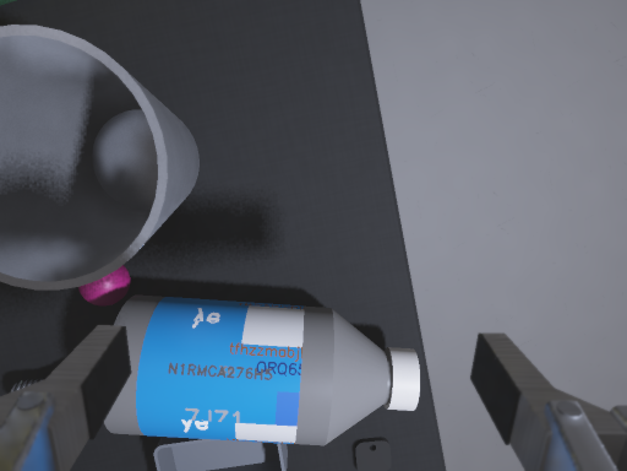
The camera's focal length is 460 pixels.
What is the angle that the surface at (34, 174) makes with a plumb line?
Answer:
Approx. 7°
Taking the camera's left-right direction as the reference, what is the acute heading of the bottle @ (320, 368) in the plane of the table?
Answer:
Approx. 4°
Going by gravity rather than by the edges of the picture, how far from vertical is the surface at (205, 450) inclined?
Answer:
Approx. 90°
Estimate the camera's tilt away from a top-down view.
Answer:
Approx. 10°
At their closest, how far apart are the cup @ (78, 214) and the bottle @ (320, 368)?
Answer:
Approx. 1.3 inches
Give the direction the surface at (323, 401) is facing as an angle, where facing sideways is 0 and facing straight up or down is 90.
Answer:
Approx. 84°
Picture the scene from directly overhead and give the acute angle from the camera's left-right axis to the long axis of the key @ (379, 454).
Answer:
Approx. 84°
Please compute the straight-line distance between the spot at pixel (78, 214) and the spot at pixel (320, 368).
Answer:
Approx. 5.1 inches
